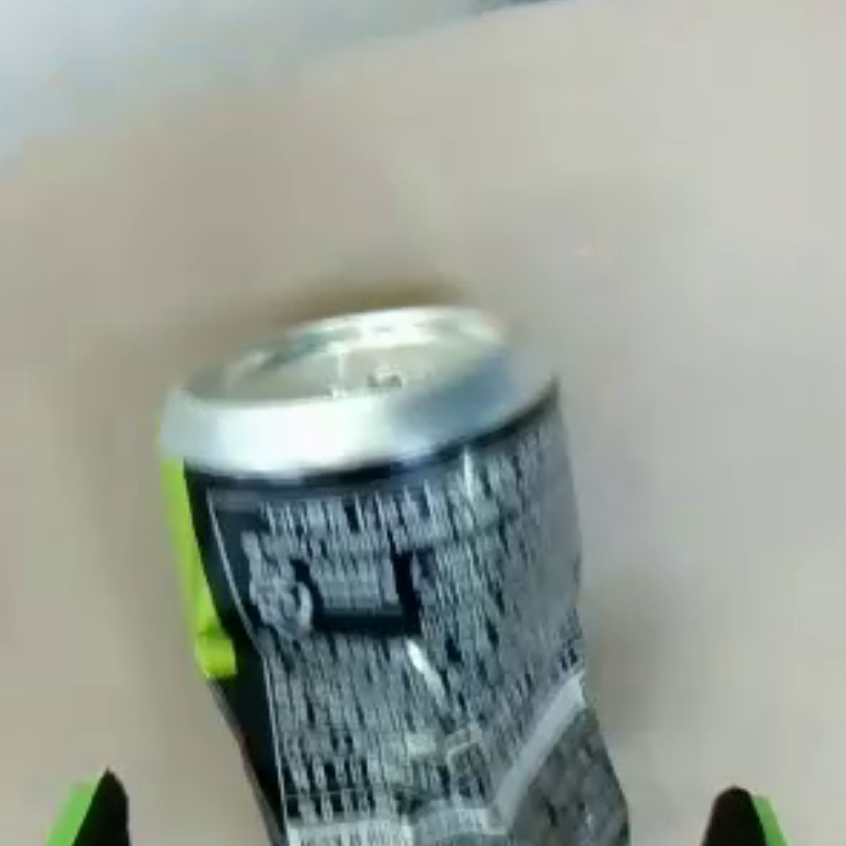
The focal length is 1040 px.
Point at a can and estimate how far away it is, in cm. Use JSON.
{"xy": [402, 752], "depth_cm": 12.8}
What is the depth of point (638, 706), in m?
0.184
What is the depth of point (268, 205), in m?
0.151
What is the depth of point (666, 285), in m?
0.156
